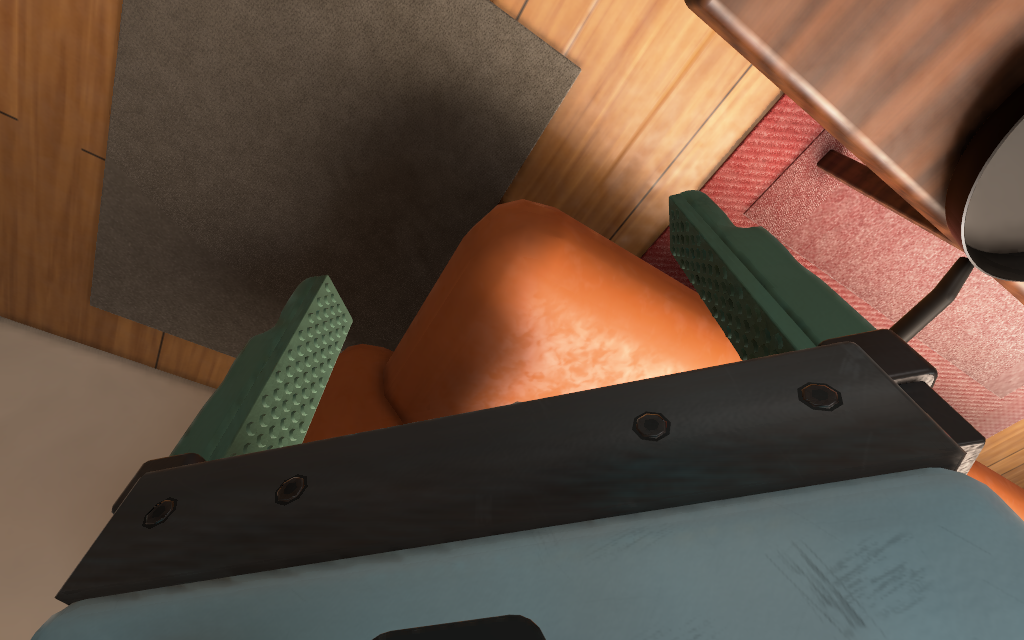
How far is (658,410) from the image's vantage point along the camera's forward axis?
0.06m

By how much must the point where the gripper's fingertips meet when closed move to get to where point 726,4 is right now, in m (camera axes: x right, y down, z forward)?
(0.165, -0.216, 0.191)

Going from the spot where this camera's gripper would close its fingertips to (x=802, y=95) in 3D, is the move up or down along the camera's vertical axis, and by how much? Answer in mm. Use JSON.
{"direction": "up", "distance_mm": 170}

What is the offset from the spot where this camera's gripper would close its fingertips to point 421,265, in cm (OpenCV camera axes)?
(-26.2, -14.1, 119.9)

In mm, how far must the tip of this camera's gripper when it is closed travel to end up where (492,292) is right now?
693

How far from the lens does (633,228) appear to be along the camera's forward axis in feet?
4.34

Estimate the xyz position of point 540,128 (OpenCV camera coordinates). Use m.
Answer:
(0.071, -0.474, 1.134)

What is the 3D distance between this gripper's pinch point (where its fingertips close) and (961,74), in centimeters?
47.2

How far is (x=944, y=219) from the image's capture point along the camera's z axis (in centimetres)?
45.7

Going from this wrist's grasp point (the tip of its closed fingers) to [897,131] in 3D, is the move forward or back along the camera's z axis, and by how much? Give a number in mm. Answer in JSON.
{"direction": "forward", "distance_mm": 250}

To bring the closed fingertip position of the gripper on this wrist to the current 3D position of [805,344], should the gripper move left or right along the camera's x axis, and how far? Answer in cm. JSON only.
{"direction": "right", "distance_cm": 5.6}

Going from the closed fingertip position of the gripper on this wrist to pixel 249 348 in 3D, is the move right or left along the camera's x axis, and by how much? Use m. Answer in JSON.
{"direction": "left", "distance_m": 0.066}

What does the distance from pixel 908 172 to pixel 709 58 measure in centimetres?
80.9

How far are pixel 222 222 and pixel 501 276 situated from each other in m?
0.90

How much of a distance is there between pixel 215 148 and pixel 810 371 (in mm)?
1394

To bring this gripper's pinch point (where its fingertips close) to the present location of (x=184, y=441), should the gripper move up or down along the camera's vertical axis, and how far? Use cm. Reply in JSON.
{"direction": "down", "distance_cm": 4.5}

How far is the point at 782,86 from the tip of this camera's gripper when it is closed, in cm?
39.0

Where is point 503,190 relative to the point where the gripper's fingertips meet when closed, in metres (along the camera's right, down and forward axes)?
(-0.018, -0.327, 1.073)

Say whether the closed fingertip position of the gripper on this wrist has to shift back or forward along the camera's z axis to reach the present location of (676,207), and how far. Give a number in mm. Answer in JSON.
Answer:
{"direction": "back", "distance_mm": 18}

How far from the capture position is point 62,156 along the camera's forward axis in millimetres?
1152
